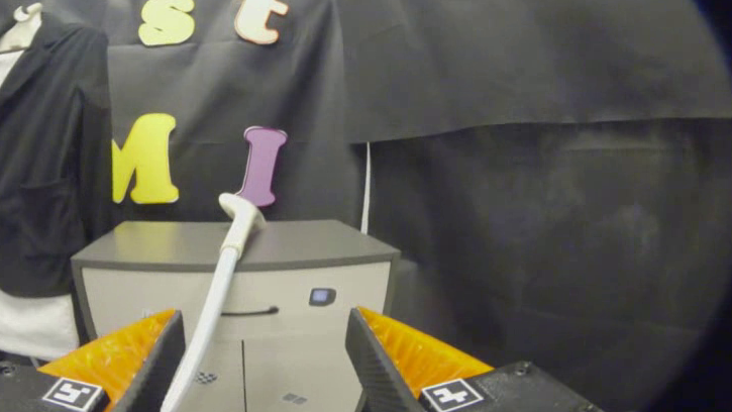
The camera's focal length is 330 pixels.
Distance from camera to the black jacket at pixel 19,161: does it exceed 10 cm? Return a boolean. True
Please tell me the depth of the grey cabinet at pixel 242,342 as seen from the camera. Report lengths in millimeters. Roughly 449 mm.
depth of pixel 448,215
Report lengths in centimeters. 85.1 cm from the camera.
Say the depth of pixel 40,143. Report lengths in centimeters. The depth is 33.1 cm.
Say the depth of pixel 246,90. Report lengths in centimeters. That's 93.3 cm.
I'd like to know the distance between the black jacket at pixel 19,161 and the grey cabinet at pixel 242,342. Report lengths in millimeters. About 515 mm apart.
